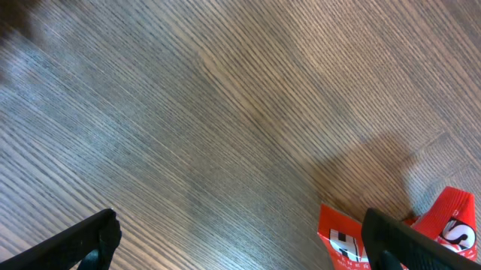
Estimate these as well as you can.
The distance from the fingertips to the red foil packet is 5.7 inches.
